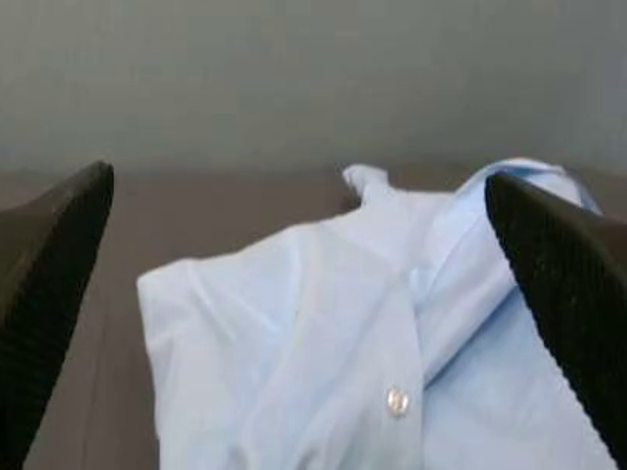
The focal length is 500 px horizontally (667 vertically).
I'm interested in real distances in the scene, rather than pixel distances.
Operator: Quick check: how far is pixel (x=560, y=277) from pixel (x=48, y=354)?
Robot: 100 millimeters.
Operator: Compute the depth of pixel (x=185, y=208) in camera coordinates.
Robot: 527 millimeters.
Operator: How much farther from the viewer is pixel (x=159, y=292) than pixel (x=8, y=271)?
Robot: 249 millimeters.
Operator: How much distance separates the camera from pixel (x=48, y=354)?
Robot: 88 millimeters.
